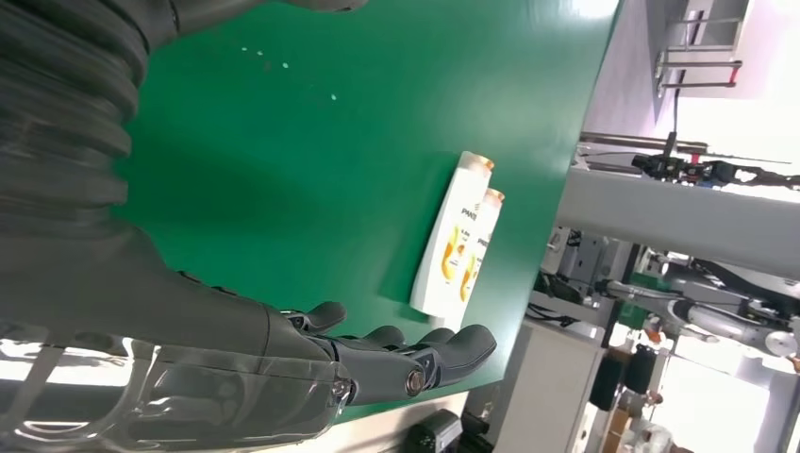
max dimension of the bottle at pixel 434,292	191 mm
